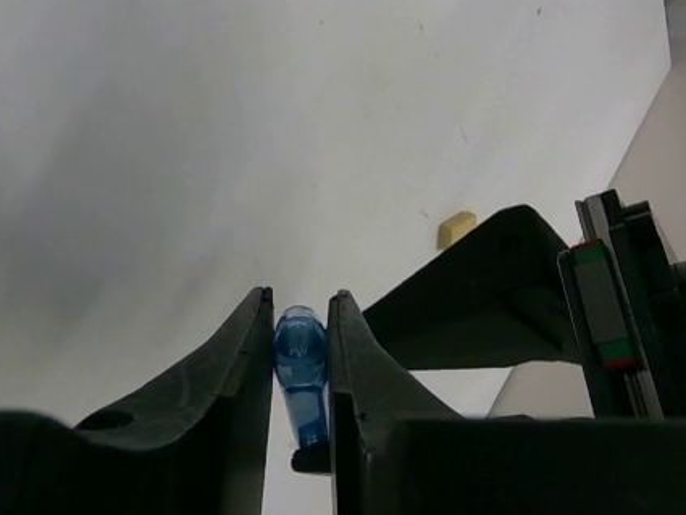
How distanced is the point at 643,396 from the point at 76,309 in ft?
0.747

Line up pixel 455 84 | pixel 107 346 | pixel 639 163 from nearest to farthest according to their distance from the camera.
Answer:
pixel 107 346, pixel 455 84, pixel 639 163

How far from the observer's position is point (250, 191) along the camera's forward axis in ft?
1.074

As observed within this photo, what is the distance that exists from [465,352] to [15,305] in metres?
0.183

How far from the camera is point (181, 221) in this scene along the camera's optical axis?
301 mm

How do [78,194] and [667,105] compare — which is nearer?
[78,194]

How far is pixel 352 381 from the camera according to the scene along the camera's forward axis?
9.1 centimetres

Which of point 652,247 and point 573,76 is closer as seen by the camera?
point 652,247

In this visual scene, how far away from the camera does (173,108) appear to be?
27.5 cm

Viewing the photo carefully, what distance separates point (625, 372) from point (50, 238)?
0.217m

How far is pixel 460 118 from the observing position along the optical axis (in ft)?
1.475

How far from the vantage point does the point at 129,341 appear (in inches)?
11.99

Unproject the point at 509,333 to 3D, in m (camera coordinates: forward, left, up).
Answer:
(0.174, -0.045, -0.020)

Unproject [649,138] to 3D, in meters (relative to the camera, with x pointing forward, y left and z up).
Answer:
(0.736, -0.357, 0.139)

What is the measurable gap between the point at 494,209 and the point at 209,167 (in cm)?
30.8

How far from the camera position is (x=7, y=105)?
22.3 centimetres

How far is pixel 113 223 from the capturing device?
0.274 meters

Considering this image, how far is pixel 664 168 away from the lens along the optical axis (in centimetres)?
71.5

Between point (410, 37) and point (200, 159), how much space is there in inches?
6.31

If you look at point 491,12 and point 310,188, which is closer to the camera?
point 310,188

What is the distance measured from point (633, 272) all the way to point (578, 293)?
13mm

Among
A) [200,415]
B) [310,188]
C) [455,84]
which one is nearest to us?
[200,415]

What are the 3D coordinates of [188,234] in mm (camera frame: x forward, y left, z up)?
(307, 76, 11)
